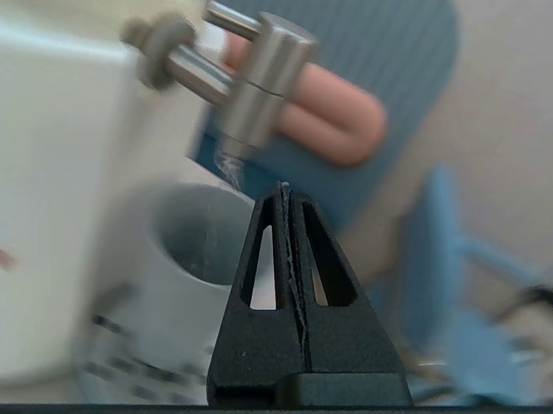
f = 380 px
> What's the distance to the point at (x=283, y=366) from the camera position? I need it in centimeters.
Approx. 7.3 cm.
> So how far away from us is the point at (x=318, y=241) in this picture? I need it in centimeters.
Approx. 11.2 cm.
> Tell me the distance from the viewpoint to the tap at pixel (x=257, y=85). I need it in centimeters.
Approx. 16.1 cm.
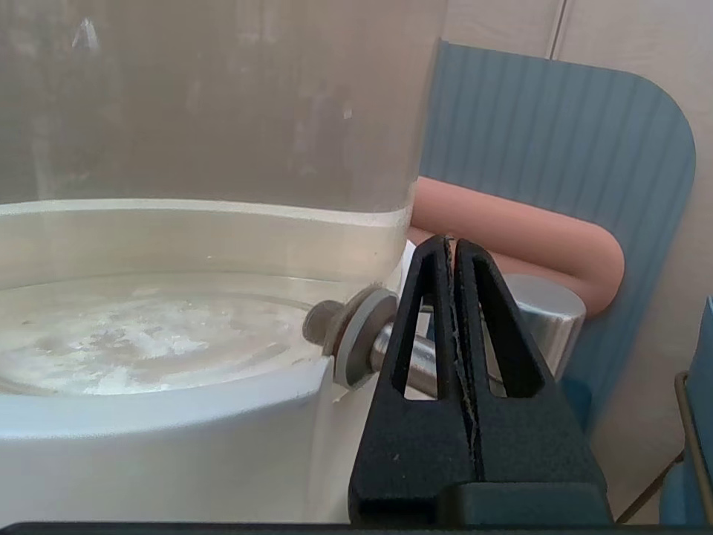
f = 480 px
> What's the distance to the tap at pixel (x=553, y=315) from the camera position? I need it in centimeters.
Approx. 11.8 cm.
> So how far away from us is the point at (x=691, y=464) in this picture? I need it in centimeters.
Approx. 71.0 cm.
> Tell me the distance from the viewpoint to the point at (x=648, y=134). I need it in centimeters.
Approx. 81.7 cm.
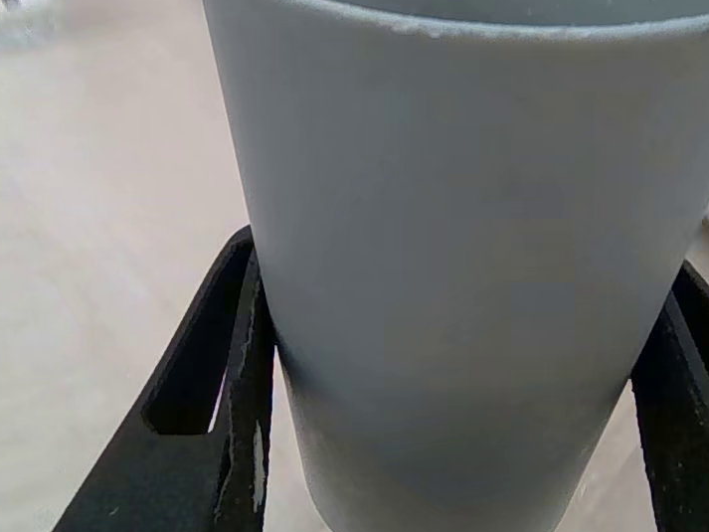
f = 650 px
> What's the distance to the point at (x=100, y=238) from the camera position? I need it in centimeters.
Approx. 29.3 cm.
> So how far away from us is the point at (x=134, y=366) in this picture? I need it in centimeters.
Approx. 23.2 cm.
> Tell me the distance from the viewpoint to the point at (x=308, y=523). I need it in centimeters.
Approx. 17.6 cm.
